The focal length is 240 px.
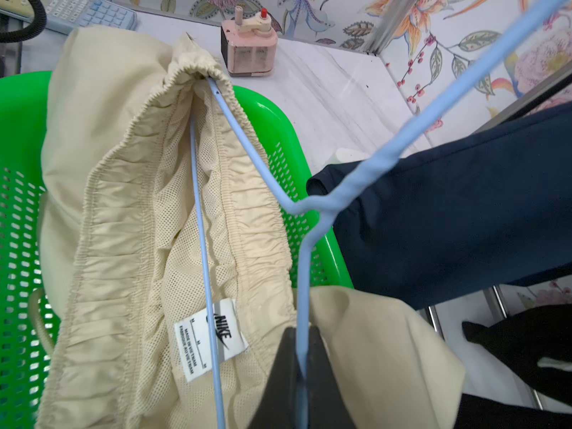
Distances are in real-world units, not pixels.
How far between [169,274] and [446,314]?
397 millimetres

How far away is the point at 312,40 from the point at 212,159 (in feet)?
1.973

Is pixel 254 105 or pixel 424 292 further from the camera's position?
pixel 254 105

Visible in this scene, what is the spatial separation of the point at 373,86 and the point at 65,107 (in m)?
0.568

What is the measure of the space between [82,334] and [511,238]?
284 mm

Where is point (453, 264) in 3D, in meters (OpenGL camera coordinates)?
(0.139, -0.038, -0.191)

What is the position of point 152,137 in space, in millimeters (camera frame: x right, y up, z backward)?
(-87, 48, -162)

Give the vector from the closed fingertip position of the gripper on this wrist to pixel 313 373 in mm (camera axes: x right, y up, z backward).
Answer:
(1, 6, 29)

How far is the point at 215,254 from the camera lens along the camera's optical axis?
0.192 m

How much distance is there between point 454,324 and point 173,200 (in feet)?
1.400

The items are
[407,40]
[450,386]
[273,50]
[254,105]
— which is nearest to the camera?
[450,386]

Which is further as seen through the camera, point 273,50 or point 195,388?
point 273,50

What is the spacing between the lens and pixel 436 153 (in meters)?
0.192

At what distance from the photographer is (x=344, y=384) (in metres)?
0.066

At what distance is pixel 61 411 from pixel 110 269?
71 millimetres

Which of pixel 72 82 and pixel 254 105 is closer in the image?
pixel 72 82

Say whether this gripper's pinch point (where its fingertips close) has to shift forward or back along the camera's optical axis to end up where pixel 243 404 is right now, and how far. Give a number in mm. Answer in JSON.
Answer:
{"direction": "forward", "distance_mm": 64}

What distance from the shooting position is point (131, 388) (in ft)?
0.541

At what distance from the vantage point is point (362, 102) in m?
0.514

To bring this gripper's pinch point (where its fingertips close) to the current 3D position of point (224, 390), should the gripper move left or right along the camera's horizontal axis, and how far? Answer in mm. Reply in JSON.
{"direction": "left", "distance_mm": 46}

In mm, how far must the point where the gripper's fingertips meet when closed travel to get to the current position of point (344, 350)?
87

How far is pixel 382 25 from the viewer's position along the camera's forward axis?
624 millimetres

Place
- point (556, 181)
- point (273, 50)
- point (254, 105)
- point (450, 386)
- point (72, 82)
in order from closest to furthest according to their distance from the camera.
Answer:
point (556, 181)
point (450, 386)
point (72, 82)
point (254, 105)
point (273, 50)

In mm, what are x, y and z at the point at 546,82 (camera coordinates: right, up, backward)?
(310, 146, -260)

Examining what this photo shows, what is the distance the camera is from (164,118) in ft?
0.513

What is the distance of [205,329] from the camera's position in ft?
0.557

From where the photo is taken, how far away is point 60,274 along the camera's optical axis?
7.47 inches
